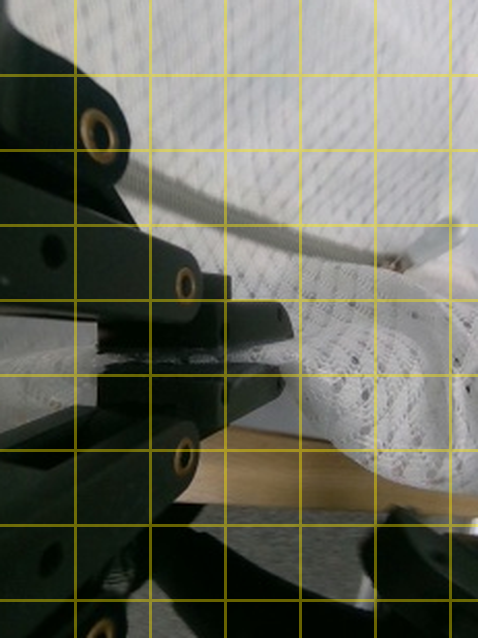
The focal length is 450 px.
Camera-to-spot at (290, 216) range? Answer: 6.7 in
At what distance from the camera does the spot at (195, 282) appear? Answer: 3.1 in
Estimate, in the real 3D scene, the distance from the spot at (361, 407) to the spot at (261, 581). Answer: 10.2 in
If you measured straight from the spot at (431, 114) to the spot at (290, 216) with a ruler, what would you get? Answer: 3.2 in
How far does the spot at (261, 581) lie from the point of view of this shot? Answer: 12.1 in
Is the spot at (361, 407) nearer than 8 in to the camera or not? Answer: Yes
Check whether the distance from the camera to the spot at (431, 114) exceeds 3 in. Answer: Yes
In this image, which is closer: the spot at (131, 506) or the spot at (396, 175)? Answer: The spot at (131, 506)
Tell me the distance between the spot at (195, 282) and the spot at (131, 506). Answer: 1.4 in
